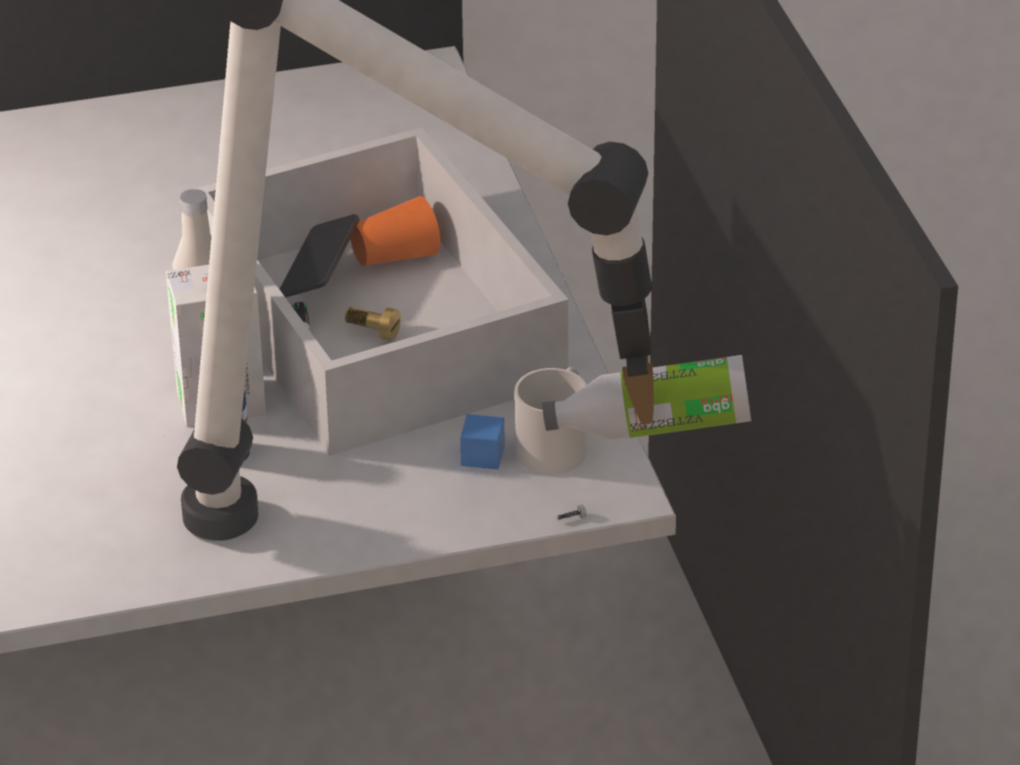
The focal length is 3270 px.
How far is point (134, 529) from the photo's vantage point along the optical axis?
3.574 m

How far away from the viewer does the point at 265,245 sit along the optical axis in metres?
3.966

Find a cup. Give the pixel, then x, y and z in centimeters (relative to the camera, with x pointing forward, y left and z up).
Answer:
(397,234), at (391.7, 13.5, 17.8)

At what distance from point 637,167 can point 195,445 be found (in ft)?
2.085

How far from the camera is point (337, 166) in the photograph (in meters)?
3.947

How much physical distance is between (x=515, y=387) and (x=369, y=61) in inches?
23.69

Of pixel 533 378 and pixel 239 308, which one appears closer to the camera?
pixel 239 308

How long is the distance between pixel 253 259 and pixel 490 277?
0.576 meters

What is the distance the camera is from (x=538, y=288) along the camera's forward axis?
147.24 inches

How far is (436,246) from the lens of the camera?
394.1cm

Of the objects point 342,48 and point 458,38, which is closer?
point 342,48

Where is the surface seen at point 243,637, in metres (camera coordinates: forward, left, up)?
(4.706, 0.384, -0.368)

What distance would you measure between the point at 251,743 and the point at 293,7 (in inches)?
65.10

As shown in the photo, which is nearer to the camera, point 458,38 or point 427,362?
point 427,362

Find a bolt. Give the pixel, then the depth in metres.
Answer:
(578, 512), 3.576 metres

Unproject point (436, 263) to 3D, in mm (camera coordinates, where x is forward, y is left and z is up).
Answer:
(3964, 89, 145)

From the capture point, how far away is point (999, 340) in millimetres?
5256

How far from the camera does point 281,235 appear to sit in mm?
3969

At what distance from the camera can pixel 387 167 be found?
398.2 cm
